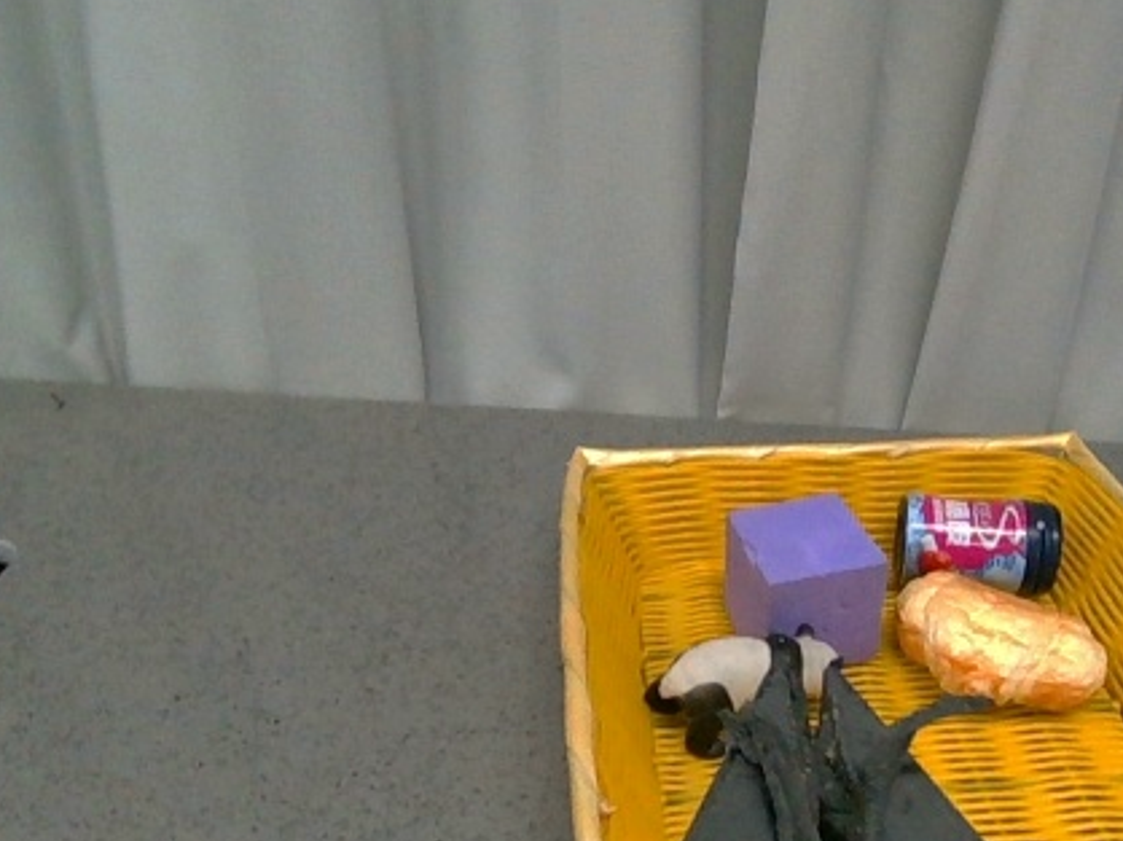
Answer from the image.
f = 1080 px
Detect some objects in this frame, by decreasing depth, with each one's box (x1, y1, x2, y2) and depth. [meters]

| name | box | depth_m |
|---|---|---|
| purple cube | [725, 494, 887, 664] | 0.473 |
| bread roll | [897, 572, 1107, 709] | 0.461 |
| white and black toy | [645, 626, 841, 758] | 0.444 |

